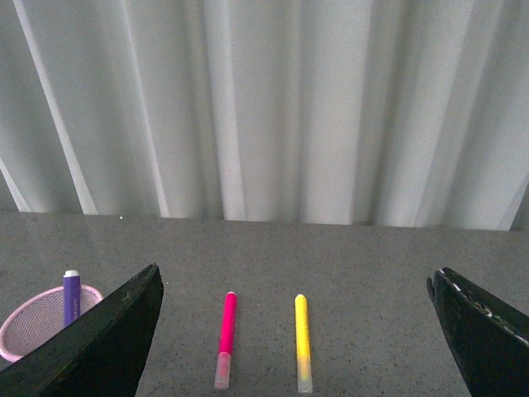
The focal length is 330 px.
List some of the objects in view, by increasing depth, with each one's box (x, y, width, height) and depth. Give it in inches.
1. purple marker: [64, 270, 17, 57]; 13.1 in
2. pink mesh basket: [0, 285, 103, 77]; 13.7 in
3. yellow marker: [295, 294, 17, 100]; 15.1 in
4. pink marker: [214, 292, 23, 98]; 15.7 in
5. gray curtain: [0, 0, 529, 230]; 22.3 in

